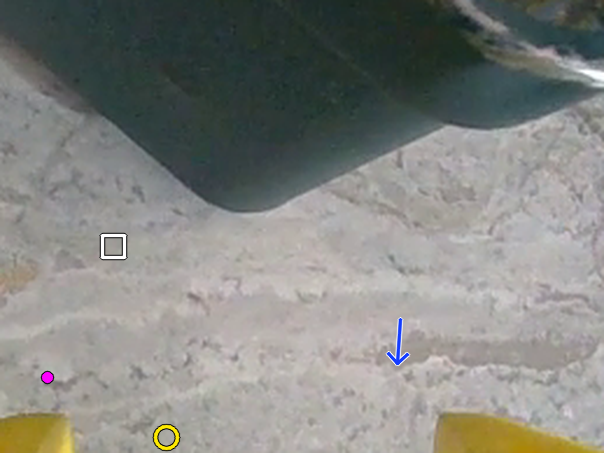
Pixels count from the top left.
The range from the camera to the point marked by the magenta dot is 13 centimeters.
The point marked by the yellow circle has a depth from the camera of 13 centimeters.
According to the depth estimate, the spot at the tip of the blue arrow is 15 centimeters from the camera.
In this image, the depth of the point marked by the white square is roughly 13 centimeters.
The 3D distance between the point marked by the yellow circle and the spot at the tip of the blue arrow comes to 4 centimeters.
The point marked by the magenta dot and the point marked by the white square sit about 2 centimeters from each other.
